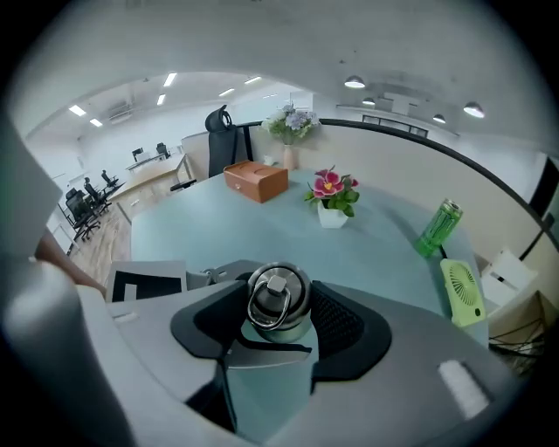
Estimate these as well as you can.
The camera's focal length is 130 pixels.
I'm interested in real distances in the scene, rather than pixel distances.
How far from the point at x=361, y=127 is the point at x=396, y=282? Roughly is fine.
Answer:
~23 inches.
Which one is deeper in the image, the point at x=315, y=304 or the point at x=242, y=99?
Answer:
The point at x=242, y=99.
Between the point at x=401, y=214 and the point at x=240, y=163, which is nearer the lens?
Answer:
The point at x=401, y=214.
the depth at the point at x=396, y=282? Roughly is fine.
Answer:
~8 inches.
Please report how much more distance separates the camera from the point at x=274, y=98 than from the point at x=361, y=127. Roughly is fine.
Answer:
~125 inches.
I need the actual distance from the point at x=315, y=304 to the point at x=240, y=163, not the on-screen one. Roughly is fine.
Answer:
~24 inches.
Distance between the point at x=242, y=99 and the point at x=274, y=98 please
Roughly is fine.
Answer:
~57 inches.
